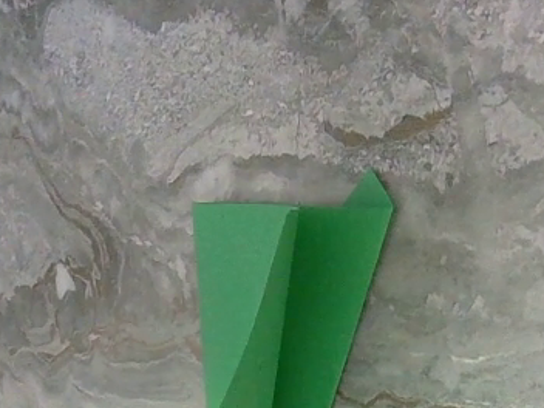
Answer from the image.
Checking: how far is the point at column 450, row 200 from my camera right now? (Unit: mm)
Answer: roughly 147 mm
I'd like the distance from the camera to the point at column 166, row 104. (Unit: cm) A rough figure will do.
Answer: roughly 23 cm
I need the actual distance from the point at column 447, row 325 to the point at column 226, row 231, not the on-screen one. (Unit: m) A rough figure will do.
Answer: roughly 0.09 m
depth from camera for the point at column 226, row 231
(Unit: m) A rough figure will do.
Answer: roughly 0.21 m
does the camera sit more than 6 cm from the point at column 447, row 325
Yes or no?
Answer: yes
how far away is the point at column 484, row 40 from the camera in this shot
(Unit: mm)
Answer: roughly 139 mm
